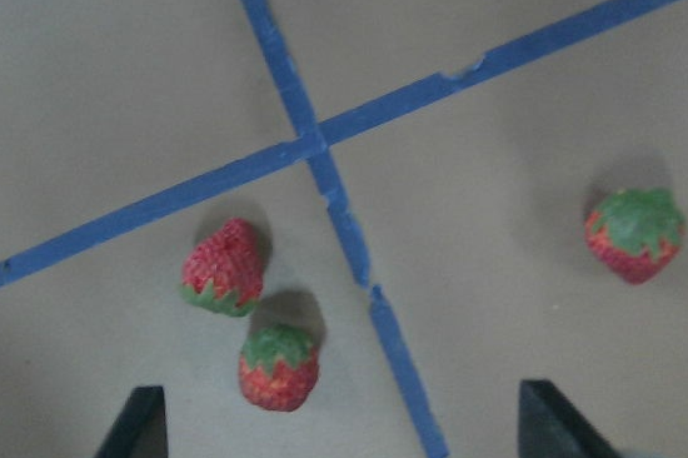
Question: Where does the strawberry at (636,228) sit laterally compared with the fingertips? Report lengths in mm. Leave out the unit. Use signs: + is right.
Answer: 104

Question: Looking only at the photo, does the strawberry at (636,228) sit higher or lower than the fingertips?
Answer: Higher

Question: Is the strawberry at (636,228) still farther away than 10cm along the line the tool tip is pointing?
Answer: No

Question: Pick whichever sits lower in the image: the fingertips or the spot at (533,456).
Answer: The spot at (533,456)

